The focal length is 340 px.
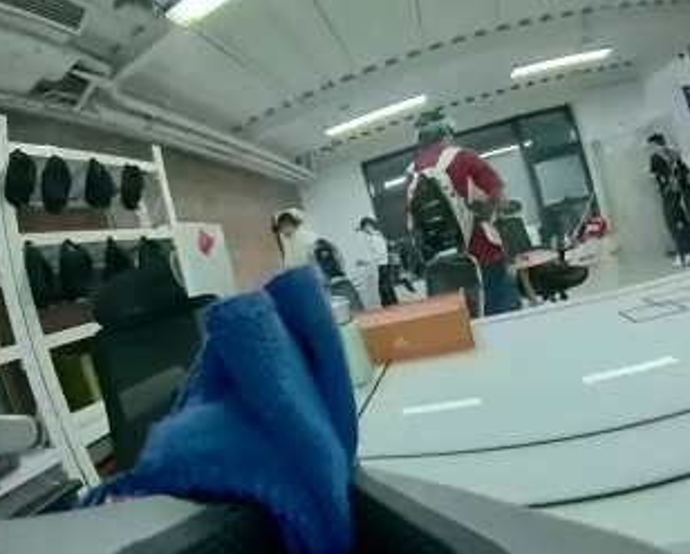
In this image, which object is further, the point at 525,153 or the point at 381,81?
the point at 525,153

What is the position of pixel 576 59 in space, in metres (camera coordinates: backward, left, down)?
(-3.046, -2.578, -2.439)

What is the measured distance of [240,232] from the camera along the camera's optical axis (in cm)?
389.4

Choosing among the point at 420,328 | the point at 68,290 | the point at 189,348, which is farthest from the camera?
the point at 68,290

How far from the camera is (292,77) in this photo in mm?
3245

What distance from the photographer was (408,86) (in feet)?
13.063

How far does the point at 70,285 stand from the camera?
119.6cm

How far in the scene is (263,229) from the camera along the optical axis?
14.346 ft

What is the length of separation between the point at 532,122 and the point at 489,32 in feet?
6.502

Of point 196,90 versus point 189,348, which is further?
point 196,90

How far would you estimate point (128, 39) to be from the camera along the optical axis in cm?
191.7

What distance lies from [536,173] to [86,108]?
17.876 feet

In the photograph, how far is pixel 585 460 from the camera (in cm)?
21.2

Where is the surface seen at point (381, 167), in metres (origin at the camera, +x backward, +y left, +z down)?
(-5.107, -0.573, -1.691)

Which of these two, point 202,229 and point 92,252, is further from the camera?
point 202,229

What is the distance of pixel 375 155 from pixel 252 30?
118.37 inches

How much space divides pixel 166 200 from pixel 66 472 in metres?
1.568

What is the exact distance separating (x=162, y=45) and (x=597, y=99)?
572.9 centimetres

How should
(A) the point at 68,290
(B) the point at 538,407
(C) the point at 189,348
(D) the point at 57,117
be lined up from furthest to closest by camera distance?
(D) the point at 57,117 > (A) the point at 68,290 > (C) the point at 189,348 > (B) the point at 538,407

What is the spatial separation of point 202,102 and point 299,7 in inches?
58.22

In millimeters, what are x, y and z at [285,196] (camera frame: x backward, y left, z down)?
(-5276, 935, -1289)

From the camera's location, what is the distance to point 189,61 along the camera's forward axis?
2.468m

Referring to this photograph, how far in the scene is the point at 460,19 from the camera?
279.1cm
